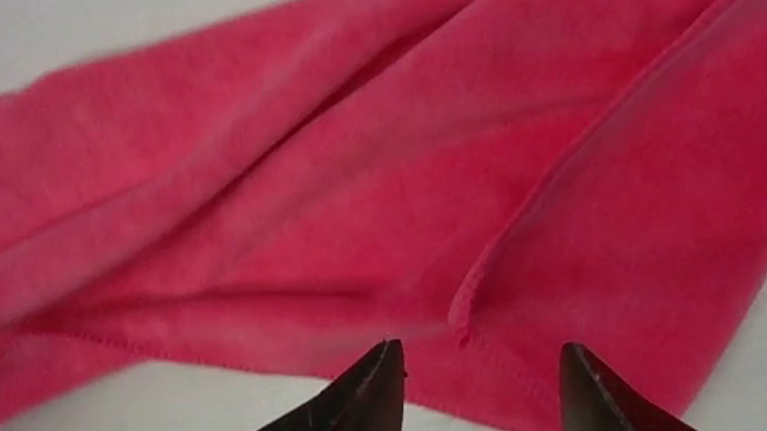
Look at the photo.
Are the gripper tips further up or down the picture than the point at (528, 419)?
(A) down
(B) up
B
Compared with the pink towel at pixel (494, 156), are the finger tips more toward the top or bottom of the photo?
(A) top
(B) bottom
B
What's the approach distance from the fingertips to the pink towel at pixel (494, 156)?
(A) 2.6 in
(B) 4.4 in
B
